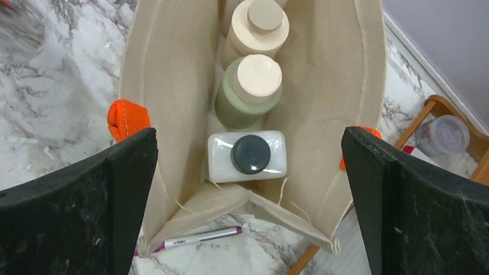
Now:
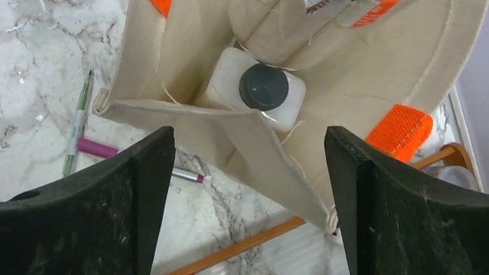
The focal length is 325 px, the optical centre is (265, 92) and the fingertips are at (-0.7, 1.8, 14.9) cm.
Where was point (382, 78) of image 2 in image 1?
[338, 99]
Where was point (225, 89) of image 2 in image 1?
[222, 169]
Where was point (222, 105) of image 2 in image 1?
[226, 182]
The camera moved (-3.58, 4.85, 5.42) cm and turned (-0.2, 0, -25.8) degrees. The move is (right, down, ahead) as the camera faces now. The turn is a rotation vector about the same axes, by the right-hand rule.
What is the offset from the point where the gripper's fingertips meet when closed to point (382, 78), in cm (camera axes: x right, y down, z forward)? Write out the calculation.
In image 1: (338, 99)
Lens distortion: small
Without the rotation = (338, 99) rotated by (0.2, 0, 25.8) degrees = (328, 129)
Parallax in x = 328 - 382 = -54 px
Pixels from centre = 328 - 265 = 63 px
Depth = (focal length × move right - pixels from centre × move ahead) / parallax = (325 × (-3.58) - 63 × 5.42) / (-54) = (-1163.5 - 341.46) / (-54) = -1504.96 / (-54) = 27.9 cm
Right of the camera = (x - centre x) × depth / focal length = (382 - 265) × 27.9 / 325 = 10.0 cm
Down from the camera = (y - centre y) × depth / focal length = (78 - 92) × 27.9 / 325 = -1.2 cm
From the fingertips = (right, down, depth) - fingertips = (10.0, -1.2, 27.9) - (-0.7, 1.8, 14.9) = (10.7, -3.0, 13.0) cm
Between the fingers? no
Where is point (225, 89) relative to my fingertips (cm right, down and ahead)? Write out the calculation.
In image 1: (222, 169)
Lens distortion: small
Without the rotation = (222, 169) rotated by (0.2, 0, 25.8) degrees = (193, 141)
Parallax in y = 141 - 89 = 52 px
Pixels from centre = 141 - 92 = 49 px
Depth = (focal length × move down - pixels from centre × move ahead) / parallax = (325 × 4.85 - 49 × 5.42) / 52 = (1576.25 - 265.58) / 52 = 1310.67 / 52 = 25.2 cm
Right of the camera = (x - centre x) × depth / focal length = (225 - 265) × 25.2 / 325 = -3.1 cm
Down from the camera = (y - centre y) × depth / focal length = (89 - 92) × 25.2 / 325 = -0.2 cm
From the fingertips = (right, down, depth) - fingertips = (-3.1, -0.2, 25.2) - (-0.7, 1.8, 14.9) = (-2.4, -2.0, 10.3) cm
Between the fingers? no
